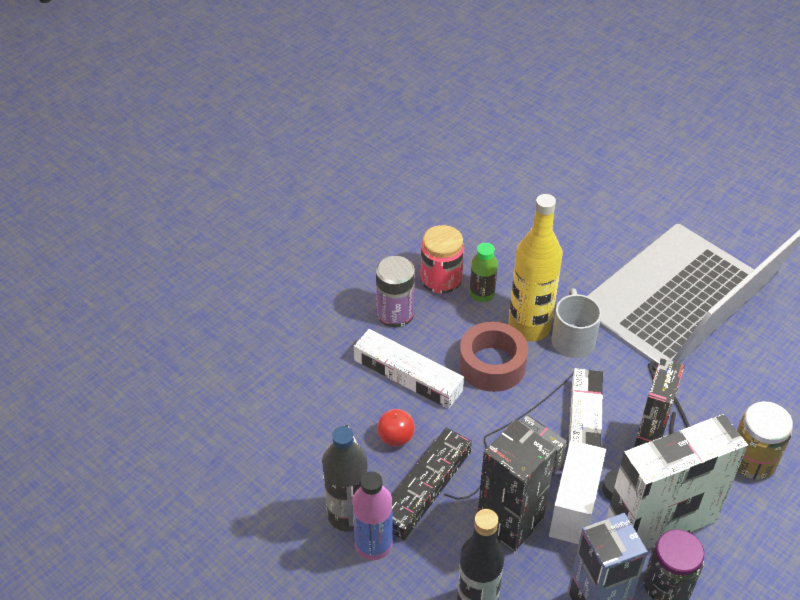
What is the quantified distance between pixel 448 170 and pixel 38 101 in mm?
906

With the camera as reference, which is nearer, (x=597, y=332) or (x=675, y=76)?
(x=597, y=332)

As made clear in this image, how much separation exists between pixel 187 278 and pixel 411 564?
71.3 cm

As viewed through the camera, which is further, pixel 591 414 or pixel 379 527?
pixel 591 414

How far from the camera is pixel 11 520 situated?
67.16 inches

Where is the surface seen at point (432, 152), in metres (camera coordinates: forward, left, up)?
(2.281, -0.067, 0.303)

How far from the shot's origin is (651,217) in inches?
84.74

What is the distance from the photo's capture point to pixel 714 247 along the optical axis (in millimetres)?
2081

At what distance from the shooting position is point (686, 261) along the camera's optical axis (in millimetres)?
2057

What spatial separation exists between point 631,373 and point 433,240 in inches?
16.25

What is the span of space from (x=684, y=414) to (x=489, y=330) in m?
0.35

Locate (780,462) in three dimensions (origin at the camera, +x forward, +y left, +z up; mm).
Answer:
(1776, -609, -260)

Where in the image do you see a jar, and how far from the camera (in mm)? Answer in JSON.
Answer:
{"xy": [764, 439], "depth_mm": 1676}

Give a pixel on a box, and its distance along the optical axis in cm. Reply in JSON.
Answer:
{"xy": [427, 481], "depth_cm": 171.2}

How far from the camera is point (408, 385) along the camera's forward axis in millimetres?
1868

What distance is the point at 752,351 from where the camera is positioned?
192.9 centimetres

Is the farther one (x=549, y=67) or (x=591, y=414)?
(x=549, y=67)

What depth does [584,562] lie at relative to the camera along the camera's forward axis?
1.52 m

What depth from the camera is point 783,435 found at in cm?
167.5
